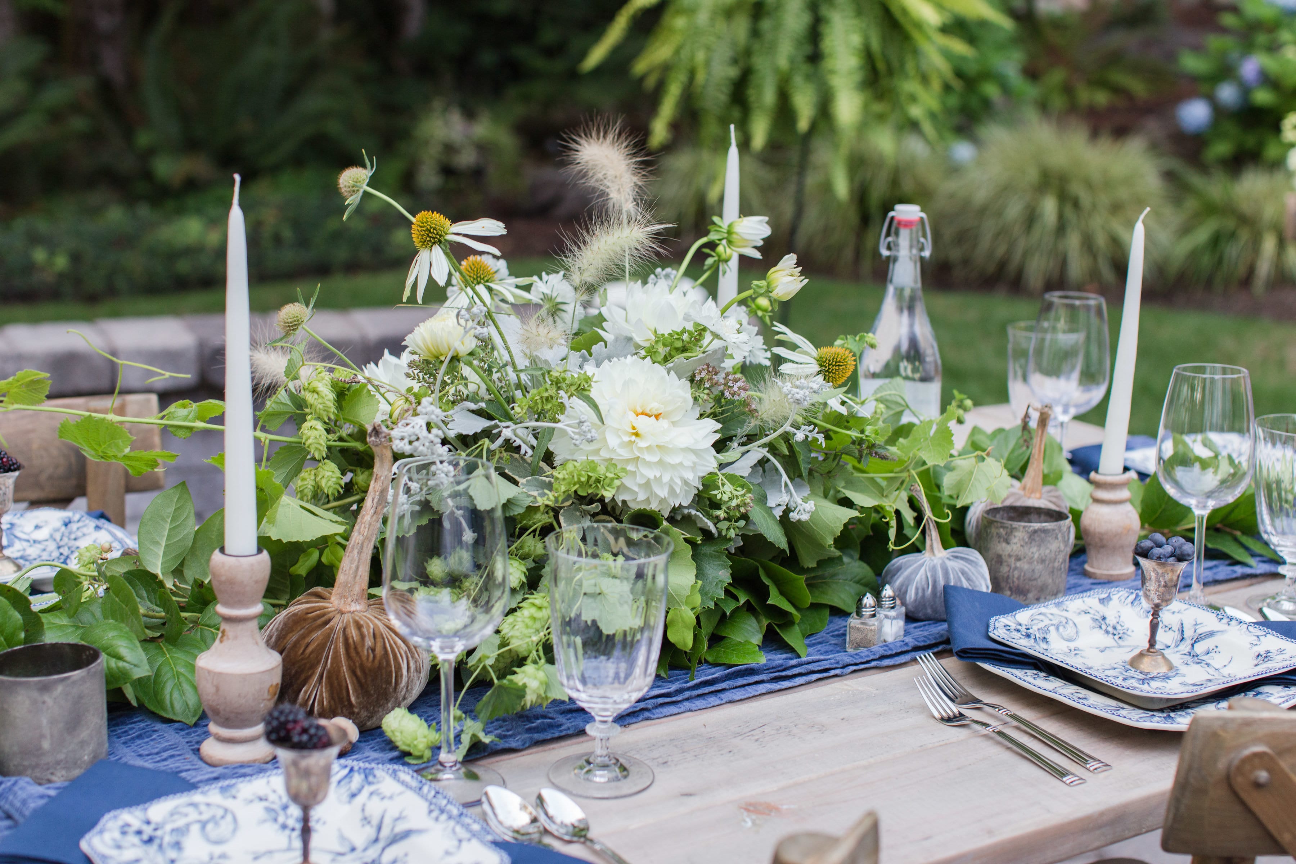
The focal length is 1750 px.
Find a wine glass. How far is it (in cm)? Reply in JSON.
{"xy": [447, 580], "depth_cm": 108.9}
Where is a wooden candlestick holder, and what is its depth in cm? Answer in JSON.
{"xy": [239, 666], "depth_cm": 110.2}
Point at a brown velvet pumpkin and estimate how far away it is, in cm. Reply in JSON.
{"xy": [350, 628], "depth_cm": 116.2}
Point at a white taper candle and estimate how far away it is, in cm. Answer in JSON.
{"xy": [240, 394], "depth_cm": 108.5}
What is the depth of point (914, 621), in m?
1.378
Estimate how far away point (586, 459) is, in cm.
122.0
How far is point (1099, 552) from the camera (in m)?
1.486
